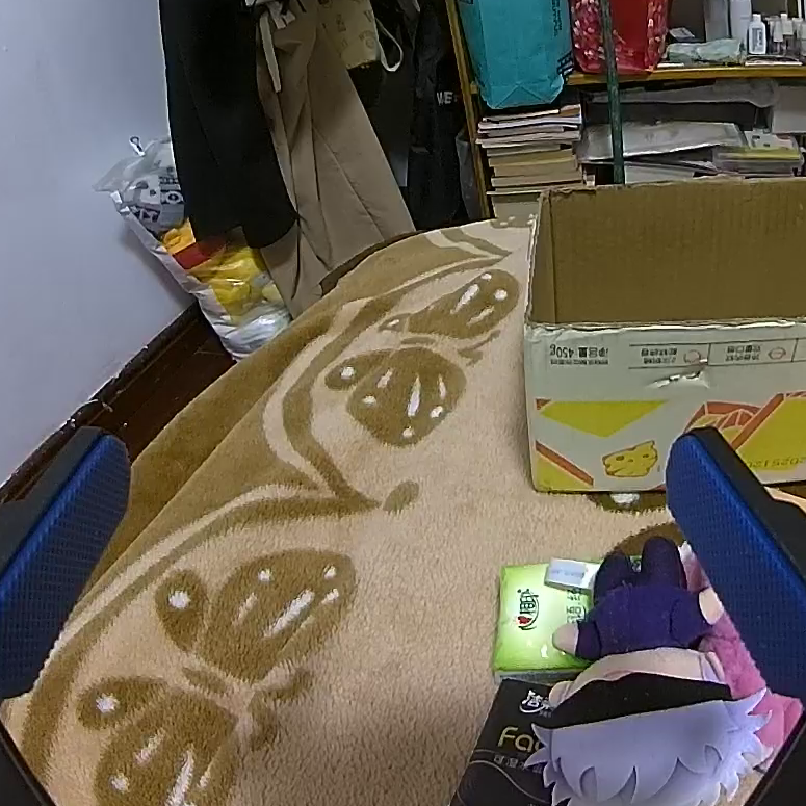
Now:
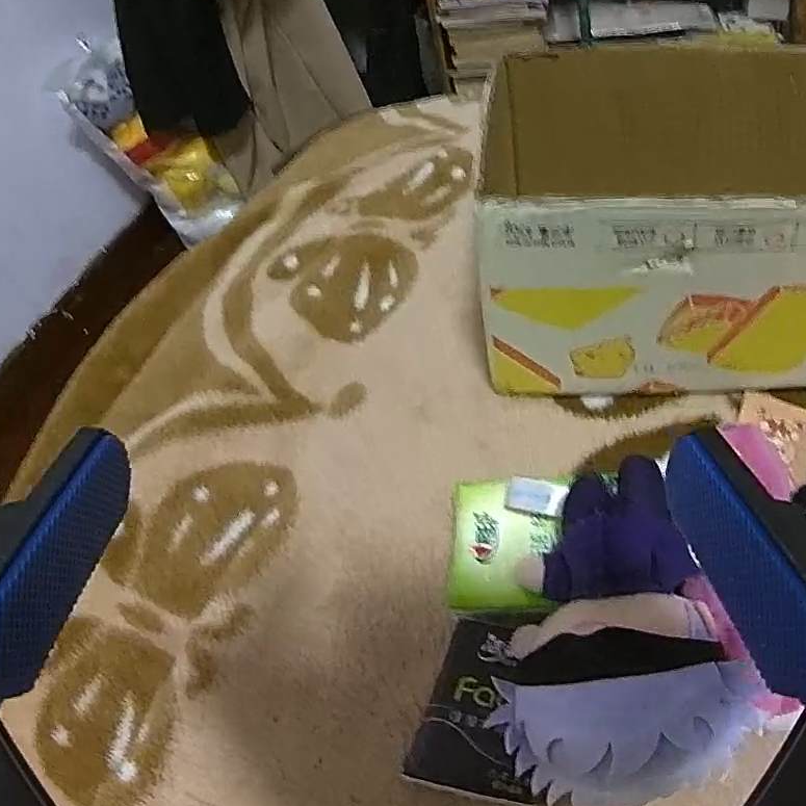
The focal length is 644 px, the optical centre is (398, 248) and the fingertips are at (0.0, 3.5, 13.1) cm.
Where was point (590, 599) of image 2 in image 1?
[617, 654]
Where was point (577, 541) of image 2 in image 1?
[607, 609]
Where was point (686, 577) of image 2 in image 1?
[700, 634]
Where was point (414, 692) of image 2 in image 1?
[460, 744]
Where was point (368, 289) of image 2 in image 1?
[420, 399]
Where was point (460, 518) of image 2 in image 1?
[505, 595]
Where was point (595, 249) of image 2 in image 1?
[626, 366]
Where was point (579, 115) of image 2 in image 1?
[613, 248]
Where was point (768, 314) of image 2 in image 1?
[774, 418]
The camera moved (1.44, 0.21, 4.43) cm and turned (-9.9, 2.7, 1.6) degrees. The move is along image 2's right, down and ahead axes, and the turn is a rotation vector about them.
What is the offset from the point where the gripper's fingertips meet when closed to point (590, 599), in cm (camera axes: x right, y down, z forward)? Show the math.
Same point in image 1: (617, 654)
Lens distortion: too large to triangulate
Depth by eye ≈ 16.8 cm
Right of the camera ≈ 5.8 cm
Down from the camera ≈ 10.7 cm
Offset = (right, down, depth) - fingertips = (5.8, 10.7, 16.8) - (0.0, 3.5, 13.1) = (5.8, 7.2, 3.7) cm
Would closing now pinch that exact spot? no
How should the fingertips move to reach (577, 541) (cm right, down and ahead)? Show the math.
Same point in image 1: (607, 609)
Lens distortion: too large to triangulate
Depth by eye ≈ 18.4 cm
Right of the camera ≈ 5.7 cm
Down from the camera ≈ 9.3 cm
Offset = (right, down, depth) - fingertips = (5.7, 9.3, 18.4) - (0.0, 3.5, 13.1) = (5.7, 5.8, 5.3) cm
Would closing now pinch that exact spot? no
